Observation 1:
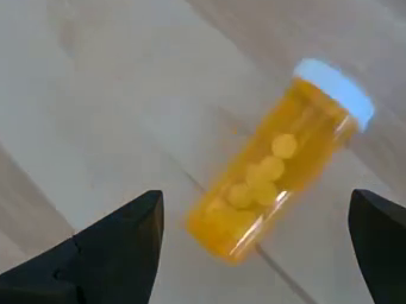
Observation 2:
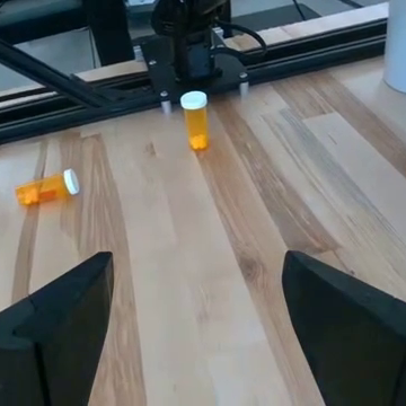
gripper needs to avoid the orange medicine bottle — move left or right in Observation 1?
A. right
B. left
B.
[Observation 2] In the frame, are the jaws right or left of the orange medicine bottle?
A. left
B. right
B.
